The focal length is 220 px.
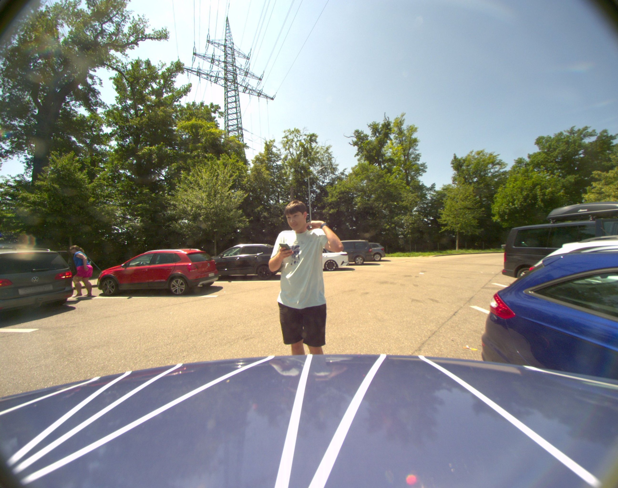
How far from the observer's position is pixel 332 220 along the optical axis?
26919 mm

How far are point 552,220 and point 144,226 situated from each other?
26101 millimetres

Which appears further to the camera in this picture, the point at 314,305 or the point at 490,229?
the point at 490,229

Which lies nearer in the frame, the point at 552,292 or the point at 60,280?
the point at 552,292

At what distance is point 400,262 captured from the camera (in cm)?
1673

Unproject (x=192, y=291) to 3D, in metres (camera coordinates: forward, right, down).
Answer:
(6.87, -3.74, 1.44)

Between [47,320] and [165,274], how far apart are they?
2594mm

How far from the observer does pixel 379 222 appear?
2687cm

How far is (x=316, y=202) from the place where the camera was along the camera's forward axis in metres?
29.0

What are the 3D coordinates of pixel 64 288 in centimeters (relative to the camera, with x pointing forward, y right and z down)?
(575, -650, 111)

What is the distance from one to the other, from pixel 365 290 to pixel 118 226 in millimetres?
22899

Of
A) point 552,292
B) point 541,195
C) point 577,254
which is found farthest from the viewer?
point 541,195

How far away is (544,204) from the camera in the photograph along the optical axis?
911 inches

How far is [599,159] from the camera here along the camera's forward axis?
43.6 m

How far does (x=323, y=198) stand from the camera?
27581mm

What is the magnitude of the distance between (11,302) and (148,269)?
8.63 ft

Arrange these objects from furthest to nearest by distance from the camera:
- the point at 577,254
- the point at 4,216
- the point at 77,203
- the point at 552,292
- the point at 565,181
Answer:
the point at 565,181 → the point at 4,216 → the point at 77,203 → the point at 577,254 → the point at 552,292

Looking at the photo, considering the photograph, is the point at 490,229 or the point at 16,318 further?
the point at 490,229

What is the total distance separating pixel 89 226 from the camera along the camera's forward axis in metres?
13.2

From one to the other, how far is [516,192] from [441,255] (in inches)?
507

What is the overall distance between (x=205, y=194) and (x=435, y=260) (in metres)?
19.2

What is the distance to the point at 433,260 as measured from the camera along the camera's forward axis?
58.5 ft

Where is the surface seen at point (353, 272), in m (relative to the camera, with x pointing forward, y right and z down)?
(11.92, 2.38, 1.42)
